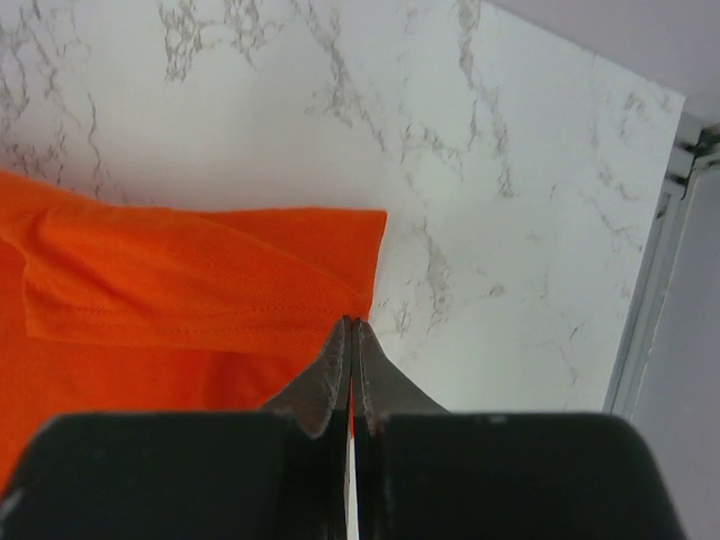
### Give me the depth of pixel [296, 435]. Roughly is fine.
About 4 centimeters.

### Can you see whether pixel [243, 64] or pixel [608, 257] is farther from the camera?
Pixel [608, 257].

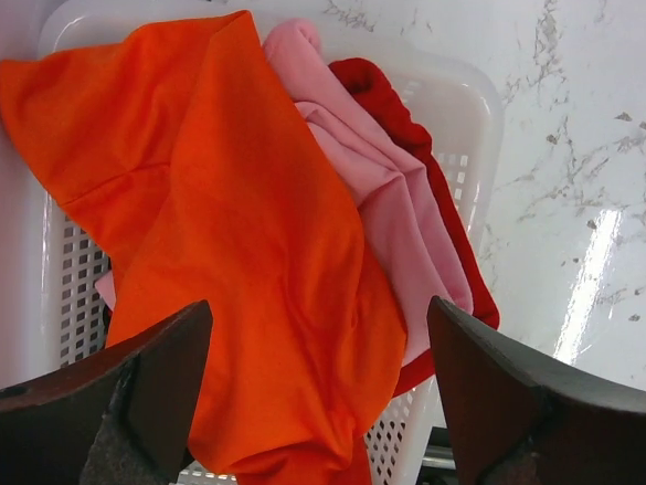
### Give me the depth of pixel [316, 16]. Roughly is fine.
About 33 centimeters.

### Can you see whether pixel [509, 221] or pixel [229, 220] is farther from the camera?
Pixel [509, 221].

